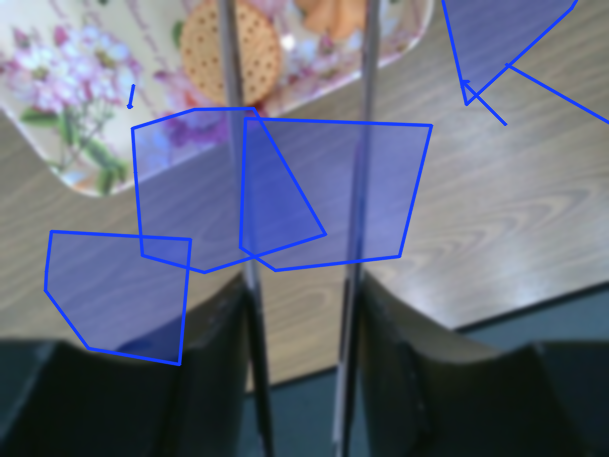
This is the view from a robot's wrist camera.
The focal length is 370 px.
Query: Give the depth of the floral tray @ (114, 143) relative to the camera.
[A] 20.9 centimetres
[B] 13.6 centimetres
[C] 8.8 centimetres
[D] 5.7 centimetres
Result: [A] 20.9 centimetres
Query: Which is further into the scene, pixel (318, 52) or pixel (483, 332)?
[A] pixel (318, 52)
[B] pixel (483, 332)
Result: [B] pixel (483, 332)
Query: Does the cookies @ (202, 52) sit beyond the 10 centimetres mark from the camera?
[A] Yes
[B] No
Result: [A] Yes
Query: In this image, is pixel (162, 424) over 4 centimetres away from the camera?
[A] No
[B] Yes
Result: [B] Yes
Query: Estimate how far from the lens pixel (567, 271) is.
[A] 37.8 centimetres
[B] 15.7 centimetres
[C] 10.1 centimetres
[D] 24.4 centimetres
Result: [D] 24.4 centimetres
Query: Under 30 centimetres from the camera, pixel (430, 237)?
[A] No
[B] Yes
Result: [B] Yes
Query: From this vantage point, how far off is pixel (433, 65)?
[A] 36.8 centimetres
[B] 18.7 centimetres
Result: [B] 18.7 centimetres
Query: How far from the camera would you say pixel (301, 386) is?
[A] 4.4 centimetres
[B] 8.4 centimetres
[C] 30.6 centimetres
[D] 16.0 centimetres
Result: [C] 30.6 centimetres
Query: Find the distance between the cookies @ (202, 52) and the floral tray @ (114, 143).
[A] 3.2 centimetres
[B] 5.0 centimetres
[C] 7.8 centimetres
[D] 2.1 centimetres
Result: [C] 7.8 centimetres
